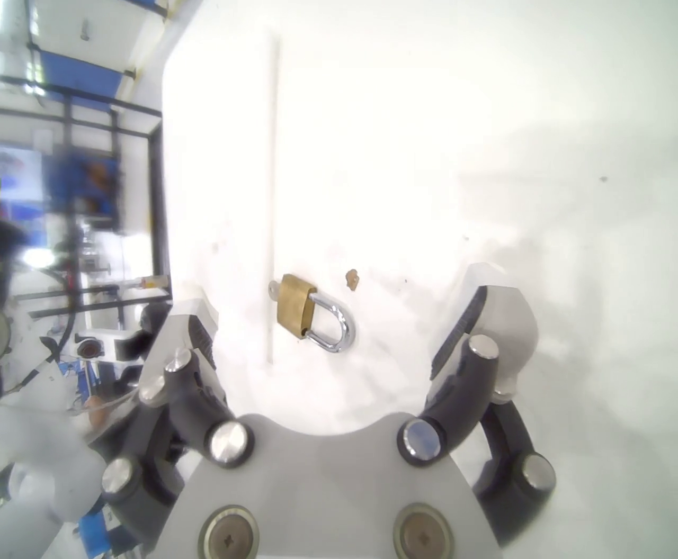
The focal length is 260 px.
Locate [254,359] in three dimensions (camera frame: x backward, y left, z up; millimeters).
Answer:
(-272, 81, -98)

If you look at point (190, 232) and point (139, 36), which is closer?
point (190, 232)

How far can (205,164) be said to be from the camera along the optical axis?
31.8 cm

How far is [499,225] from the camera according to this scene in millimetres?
111

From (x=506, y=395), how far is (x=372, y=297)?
9.1 cm

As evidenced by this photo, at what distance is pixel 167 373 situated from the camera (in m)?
0.078

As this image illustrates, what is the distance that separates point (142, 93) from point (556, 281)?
449.1 centimetres

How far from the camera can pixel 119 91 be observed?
3.244m

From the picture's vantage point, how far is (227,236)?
292 millimetres

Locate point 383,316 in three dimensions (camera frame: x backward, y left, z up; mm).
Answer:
(-158, -33, -30)

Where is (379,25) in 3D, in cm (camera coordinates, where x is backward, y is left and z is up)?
(-14.2, -2.9, 14.3)

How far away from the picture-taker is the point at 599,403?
89 mm

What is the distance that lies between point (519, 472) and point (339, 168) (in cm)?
17.1

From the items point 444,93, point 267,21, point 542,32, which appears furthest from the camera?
point 267,21

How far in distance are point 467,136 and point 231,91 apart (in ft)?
0.836

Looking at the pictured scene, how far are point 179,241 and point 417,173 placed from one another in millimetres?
405

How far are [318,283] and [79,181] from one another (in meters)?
3.973

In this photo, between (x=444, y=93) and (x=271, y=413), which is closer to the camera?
(x=444, y=93)

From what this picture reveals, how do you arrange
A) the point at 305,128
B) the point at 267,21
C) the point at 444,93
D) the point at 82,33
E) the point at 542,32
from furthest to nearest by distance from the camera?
1. the point at 82,33
2. the point at 267,21
3. the point at 305,128
4. the point at 444,93
5. the point at 542,32

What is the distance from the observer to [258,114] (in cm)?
23.1

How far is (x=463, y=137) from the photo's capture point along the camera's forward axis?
0.118 metres

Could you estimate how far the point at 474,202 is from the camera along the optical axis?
0.117 meters

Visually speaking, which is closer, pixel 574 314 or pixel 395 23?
pixel 574 314
